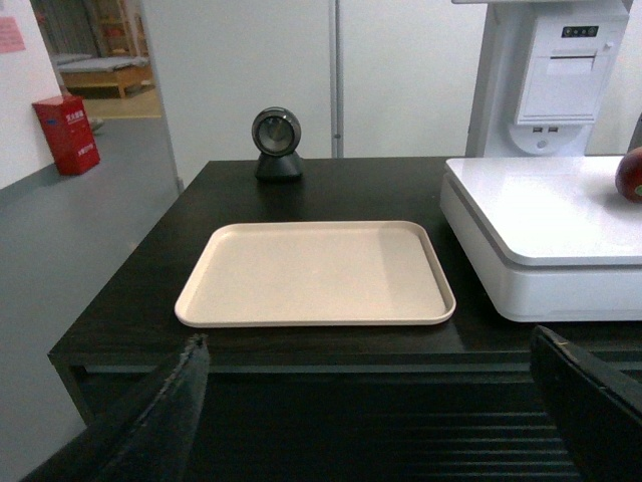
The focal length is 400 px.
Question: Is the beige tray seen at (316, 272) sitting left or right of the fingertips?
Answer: Left.

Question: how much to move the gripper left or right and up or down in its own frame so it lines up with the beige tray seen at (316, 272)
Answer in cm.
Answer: Left: 2.5 centimetres / down: 21.3 centimetres.

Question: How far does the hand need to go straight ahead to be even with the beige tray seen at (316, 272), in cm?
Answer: 34.5 centimetres.

